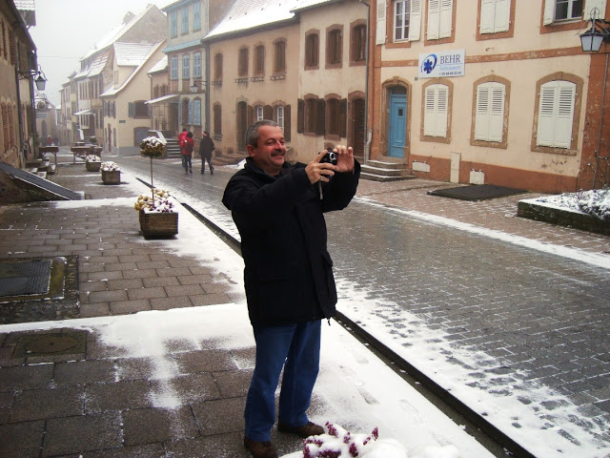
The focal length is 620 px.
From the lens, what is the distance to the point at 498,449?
12.8 ft

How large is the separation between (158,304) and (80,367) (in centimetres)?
177

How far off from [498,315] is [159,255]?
15.8ft

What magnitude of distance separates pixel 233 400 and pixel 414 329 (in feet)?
7.48

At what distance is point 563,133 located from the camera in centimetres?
1504

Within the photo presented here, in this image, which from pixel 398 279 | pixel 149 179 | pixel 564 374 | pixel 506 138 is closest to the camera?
pixel 564 374

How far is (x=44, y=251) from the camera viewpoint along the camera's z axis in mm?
9078

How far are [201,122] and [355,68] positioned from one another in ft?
55.2

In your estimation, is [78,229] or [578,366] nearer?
[578,366]

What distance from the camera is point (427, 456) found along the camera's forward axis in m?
2.52

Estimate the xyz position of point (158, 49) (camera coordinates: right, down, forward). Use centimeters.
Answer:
(-1192, -1464, 5053)

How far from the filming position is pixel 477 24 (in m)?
17.5

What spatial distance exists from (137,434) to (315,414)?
3.78 ft

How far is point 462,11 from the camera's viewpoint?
1789 centimetres

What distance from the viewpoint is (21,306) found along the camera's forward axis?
6.42 m

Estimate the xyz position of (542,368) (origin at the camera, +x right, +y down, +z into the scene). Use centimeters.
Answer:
(192, 113, 501)

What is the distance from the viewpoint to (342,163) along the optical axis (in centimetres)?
334

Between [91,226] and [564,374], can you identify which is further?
[91,226]

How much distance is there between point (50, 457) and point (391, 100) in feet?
63.5

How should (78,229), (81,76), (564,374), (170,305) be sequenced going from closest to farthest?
(564,374) < (170,305) < (78,229) < (81,76)

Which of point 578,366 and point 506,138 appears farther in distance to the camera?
point 506,138

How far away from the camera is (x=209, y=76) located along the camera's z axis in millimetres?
36031

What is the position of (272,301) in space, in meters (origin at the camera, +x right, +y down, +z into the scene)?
(-0.18, 0.39, 3.36)
